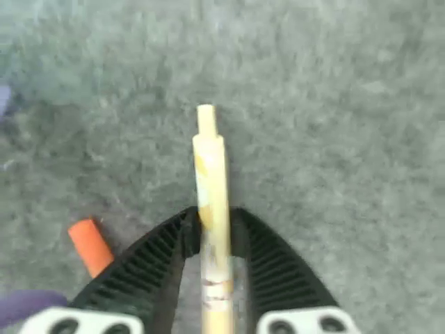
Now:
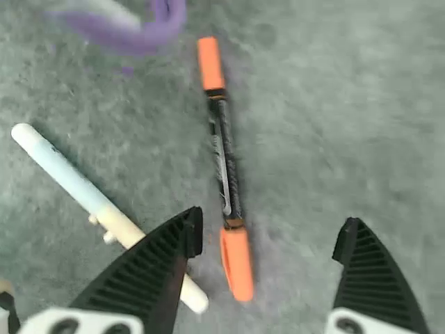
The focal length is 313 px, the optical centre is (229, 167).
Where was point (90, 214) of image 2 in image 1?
out of view
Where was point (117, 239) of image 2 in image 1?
out of view
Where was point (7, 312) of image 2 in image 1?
out of view
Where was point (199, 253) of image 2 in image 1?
on the gripper
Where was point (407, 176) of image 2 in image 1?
out of view
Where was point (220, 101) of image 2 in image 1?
hidden
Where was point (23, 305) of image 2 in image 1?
out of view
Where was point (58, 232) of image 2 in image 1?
out of view
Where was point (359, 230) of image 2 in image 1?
on the gripper
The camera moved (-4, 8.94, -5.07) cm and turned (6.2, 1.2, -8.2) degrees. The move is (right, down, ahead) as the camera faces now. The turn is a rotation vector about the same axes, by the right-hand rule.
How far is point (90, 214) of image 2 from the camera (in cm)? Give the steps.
Match in image 1: out of view, so can't triangulate
Estimated depth ≈ 18.1 cm
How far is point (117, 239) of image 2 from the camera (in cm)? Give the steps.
Match in image 1: out of view, so can't triangulate
Estimated depth ≈ 17.7 cm
